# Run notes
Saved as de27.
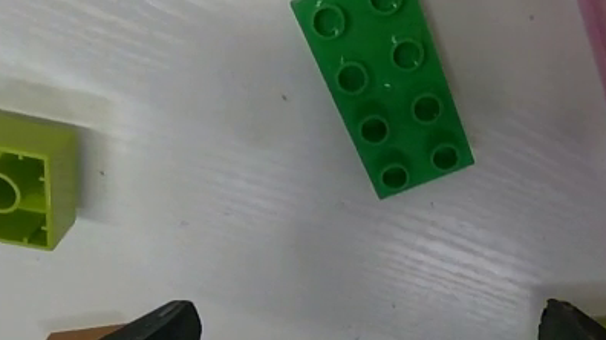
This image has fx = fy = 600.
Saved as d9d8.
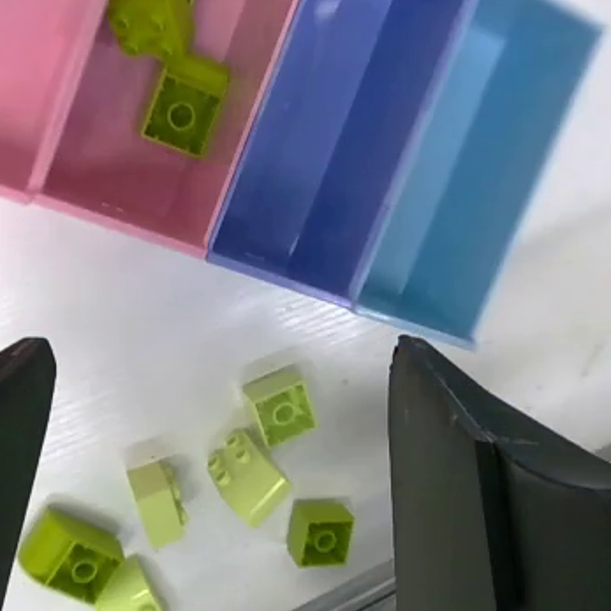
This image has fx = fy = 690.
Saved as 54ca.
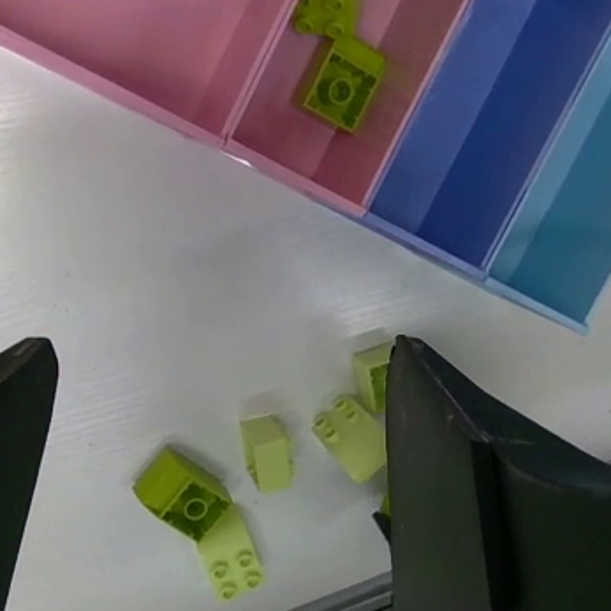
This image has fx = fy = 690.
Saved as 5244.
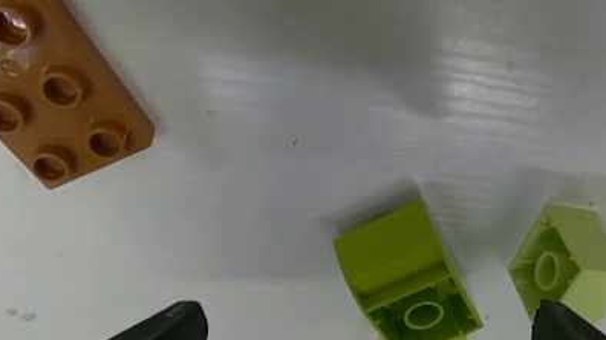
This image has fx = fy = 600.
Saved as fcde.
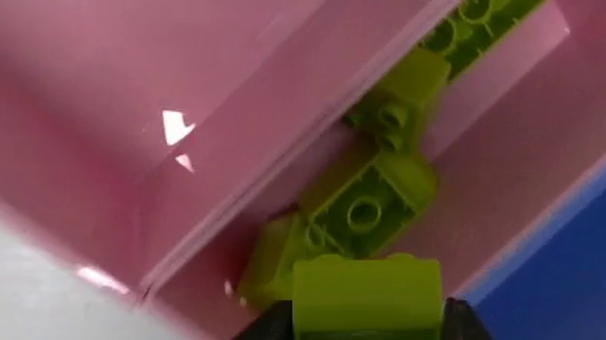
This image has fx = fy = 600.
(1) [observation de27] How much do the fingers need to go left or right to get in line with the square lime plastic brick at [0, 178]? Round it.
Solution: left 10 cm
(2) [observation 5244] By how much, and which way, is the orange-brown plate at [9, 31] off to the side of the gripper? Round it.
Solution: left 7 cm
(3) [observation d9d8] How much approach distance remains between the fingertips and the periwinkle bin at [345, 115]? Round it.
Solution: 22 cm
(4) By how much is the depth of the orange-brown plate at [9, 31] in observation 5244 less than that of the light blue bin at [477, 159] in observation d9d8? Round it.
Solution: 25 cm
